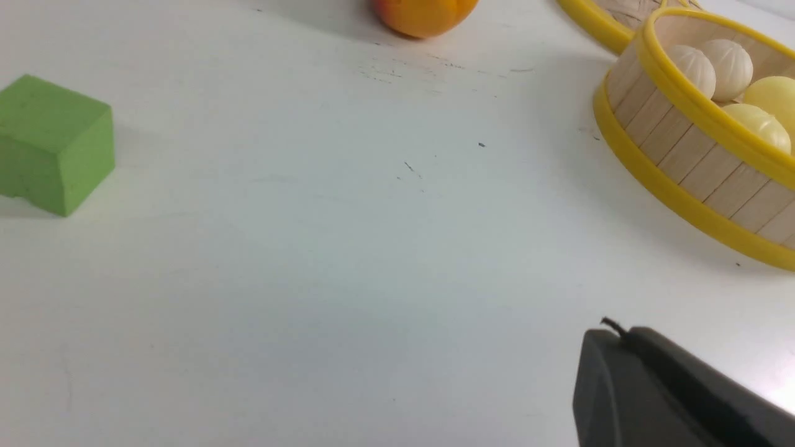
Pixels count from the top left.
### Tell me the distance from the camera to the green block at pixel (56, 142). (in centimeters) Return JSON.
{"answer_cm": 19.8}

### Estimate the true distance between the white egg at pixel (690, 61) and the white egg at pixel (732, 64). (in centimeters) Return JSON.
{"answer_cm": 7.0}

